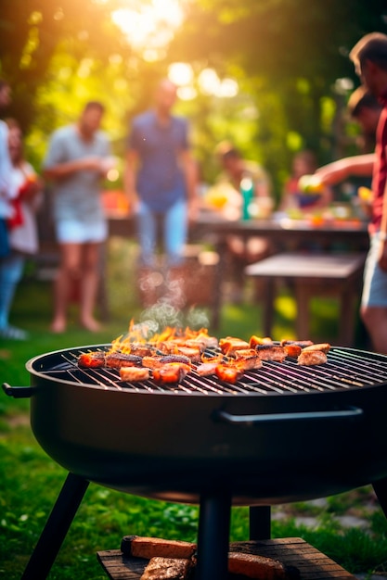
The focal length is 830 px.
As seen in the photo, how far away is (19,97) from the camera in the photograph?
990 centimetres

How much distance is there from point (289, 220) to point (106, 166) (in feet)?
6.47

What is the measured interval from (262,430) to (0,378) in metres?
4.38

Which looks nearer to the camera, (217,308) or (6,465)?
(6,465)

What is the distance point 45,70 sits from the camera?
913 centimetres

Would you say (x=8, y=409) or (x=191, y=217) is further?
(x=191, y=217)

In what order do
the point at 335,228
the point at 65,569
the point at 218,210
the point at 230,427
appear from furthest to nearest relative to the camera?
the point at 218,210 > the point at 335,228 > the point at 65,569 > the point at 230,427

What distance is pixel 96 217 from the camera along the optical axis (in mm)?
8789

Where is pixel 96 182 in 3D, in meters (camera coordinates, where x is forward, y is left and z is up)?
(8.75, 1.02, 1.14)

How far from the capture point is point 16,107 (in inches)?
395

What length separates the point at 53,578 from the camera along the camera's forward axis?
10.3 ft

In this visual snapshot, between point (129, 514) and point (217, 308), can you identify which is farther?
point (217, 308)

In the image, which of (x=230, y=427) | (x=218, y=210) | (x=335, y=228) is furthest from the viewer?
(x=218, y=210)

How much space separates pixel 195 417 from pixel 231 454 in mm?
136

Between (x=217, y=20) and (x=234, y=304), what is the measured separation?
157 inches

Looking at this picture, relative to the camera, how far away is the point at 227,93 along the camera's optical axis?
1227 inches

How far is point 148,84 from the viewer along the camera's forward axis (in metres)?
13.7

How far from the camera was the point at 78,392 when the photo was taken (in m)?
2.28

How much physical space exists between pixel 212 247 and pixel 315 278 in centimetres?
1541

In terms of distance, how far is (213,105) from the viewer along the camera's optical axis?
3516 centimetres

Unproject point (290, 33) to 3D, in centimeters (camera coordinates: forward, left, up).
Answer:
(1004, -118, 312)

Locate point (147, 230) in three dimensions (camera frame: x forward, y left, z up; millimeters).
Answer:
(9031, 507, 654)

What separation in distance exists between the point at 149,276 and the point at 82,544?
6381 mm
